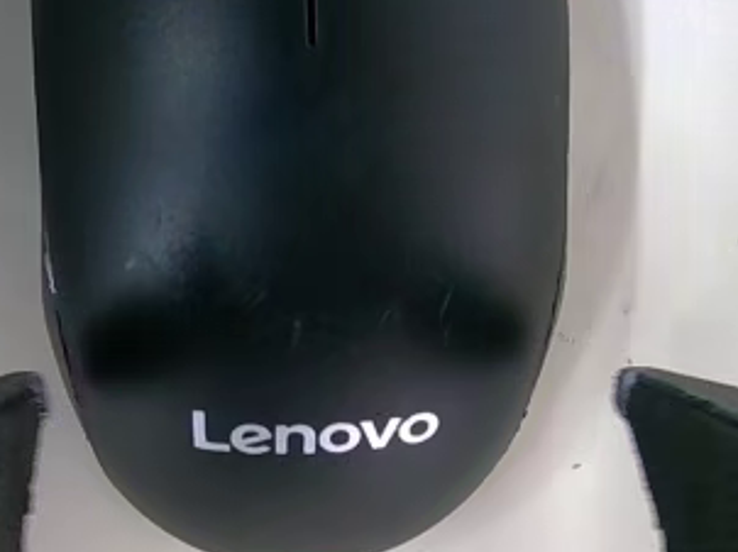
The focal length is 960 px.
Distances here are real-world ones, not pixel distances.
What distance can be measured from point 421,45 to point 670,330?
0.054 meters

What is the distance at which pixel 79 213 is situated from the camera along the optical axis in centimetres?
9.8

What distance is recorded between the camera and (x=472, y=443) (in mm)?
106

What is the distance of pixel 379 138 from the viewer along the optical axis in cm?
9.7

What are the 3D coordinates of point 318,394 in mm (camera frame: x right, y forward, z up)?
(-5, 97, -12)

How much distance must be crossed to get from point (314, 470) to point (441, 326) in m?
0.020

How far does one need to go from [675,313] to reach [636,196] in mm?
16

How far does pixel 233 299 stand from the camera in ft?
0.311

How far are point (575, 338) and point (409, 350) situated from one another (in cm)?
3.7

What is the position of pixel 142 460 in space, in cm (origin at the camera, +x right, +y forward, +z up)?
(-2.4, 10.0, -2.0)

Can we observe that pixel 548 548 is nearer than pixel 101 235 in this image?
No

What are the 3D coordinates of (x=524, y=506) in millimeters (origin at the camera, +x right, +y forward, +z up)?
(20, 130, -31)

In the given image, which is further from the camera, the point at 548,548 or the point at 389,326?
the point at 548,548

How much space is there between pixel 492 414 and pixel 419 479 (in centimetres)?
1.1

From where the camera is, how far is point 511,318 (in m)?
0.104

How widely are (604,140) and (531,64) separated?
0.081 feet

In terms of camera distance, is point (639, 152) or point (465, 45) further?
point (639, 152)

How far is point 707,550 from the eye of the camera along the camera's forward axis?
0.089m

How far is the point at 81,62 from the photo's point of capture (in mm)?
99

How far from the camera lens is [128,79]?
3.81 inches

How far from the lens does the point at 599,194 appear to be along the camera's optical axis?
12.7 centimetres
